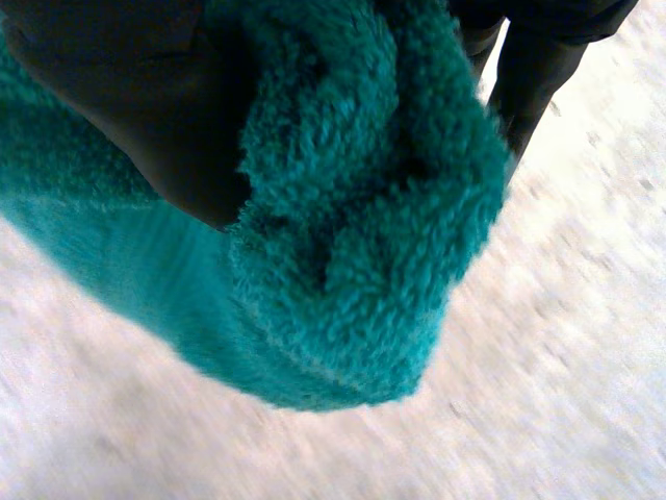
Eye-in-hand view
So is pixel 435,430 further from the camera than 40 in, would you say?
no

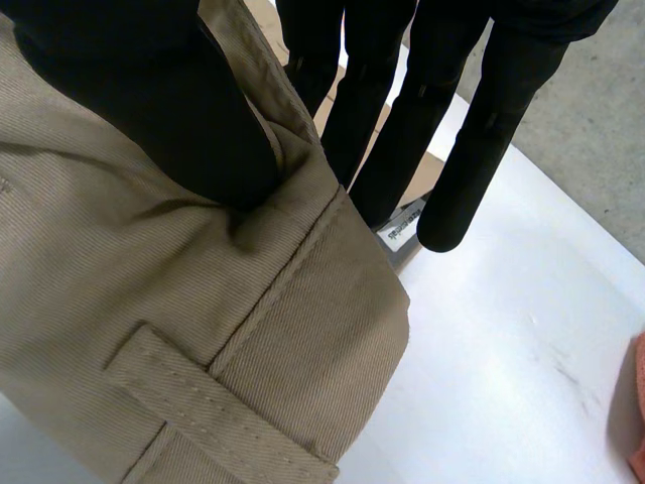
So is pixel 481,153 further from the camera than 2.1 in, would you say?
yes

